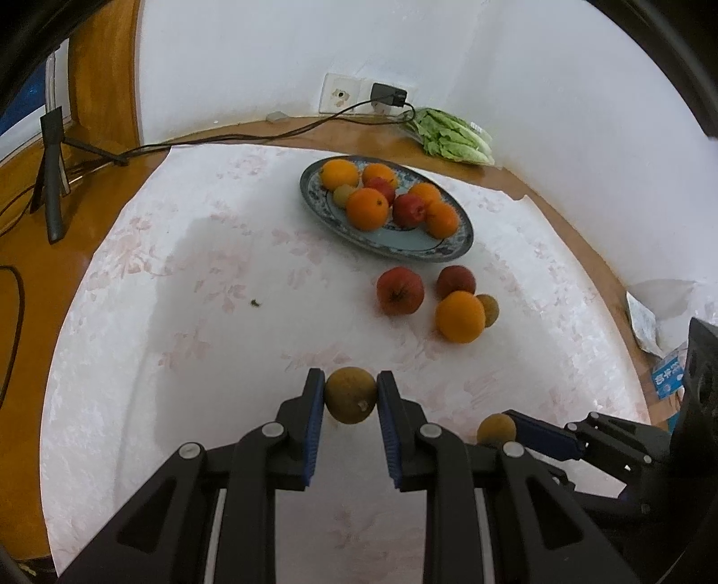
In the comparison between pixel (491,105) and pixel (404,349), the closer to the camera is pixel (404,349).
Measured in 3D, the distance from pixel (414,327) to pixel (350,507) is 122 millimeters.
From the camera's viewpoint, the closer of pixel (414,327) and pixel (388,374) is pixel (388,374).
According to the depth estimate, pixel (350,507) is 108 millimeters from the camera.
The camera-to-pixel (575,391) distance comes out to 186 millimeters.
